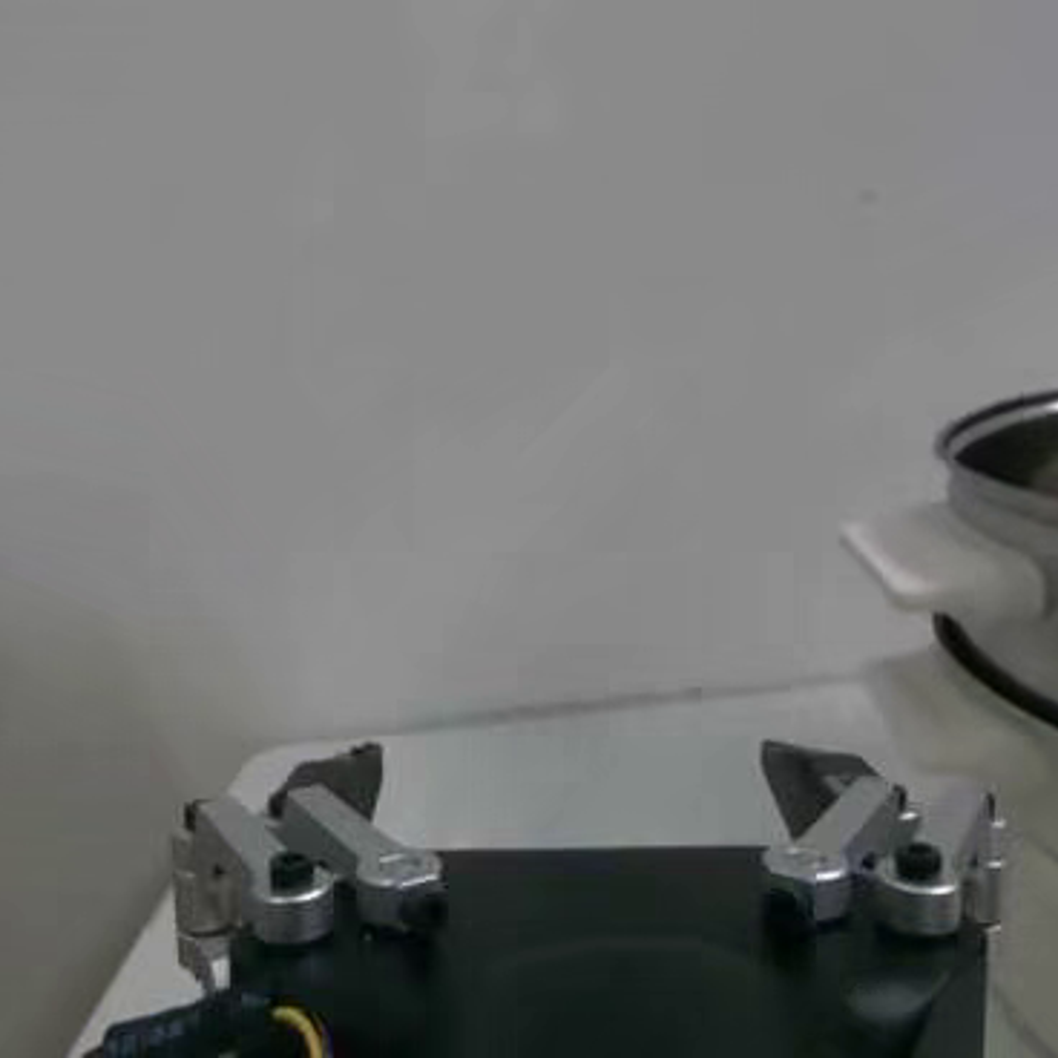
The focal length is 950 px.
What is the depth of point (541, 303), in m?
0.60
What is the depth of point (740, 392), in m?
0.61
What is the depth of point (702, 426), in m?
0.62
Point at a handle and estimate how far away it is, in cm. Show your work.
Position in the image: (941, 567)
Edges: (863, 563), (1036, 563)
Size in pixels = 1036 - 863 = 173 px
Real size ~ 5.4 cm
Depth = focal length * real size / size in pixels = 950 * 5.4 / 173 = 29.7 cm
